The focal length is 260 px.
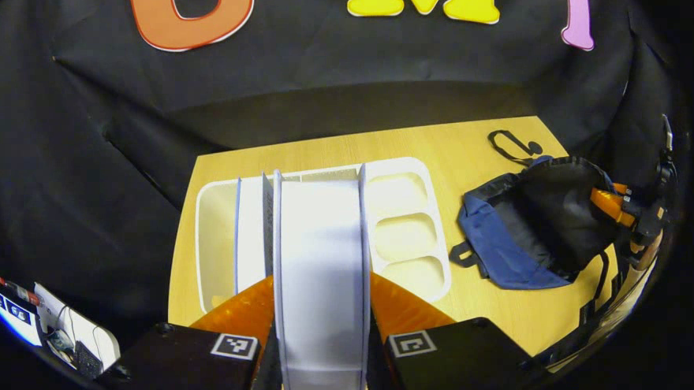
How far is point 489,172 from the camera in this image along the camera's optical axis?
0.565 m

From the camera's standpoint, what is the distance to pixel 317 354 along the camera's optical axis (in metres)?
0.093

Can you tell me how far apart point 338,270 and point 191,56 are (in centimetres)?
52.1

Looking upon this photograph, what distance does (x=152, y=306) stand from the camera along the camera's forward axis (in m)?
0.667

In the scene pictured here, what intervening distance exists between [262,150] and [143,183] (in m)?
0.426

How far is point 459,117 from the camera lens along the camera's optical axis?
656 millimetres

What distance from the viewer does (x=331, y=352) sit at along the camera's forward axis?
0.309ft

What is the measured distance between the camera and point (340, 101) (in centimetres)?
54.3

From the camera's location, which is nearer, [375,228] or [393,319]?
[393,319]

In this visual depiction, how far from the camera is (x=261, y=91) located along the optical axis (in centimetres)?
47.4

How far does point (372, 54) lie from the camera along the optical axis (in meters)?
0.448

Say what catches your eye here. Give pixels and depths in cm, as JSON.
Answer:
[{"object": "book", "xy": [320, 290], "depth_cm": 11.0}, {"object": "schoolbag", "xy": [531, 234], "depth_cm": 41.5}, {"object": "bookshelf", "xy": [401, 234], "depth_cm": 33.8}, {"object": "tabletop", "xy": [311, 156], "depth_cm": 61.5}]

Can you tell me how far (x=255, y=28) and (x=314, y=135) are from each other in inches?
13.61

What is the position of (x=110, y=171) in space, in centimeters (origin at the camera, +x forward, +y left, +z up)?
(47.5, 66.5, 5.1)

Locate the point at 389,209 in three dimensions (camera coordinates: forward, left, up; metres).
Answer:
(0.341, -0.058, -0.024)

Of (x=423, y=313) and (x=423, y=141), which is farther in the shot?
(x=423, y=141)

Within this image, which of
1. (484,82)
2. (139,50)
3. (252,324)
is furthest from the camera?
(484,82)

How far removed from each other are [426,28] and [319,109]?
327mm
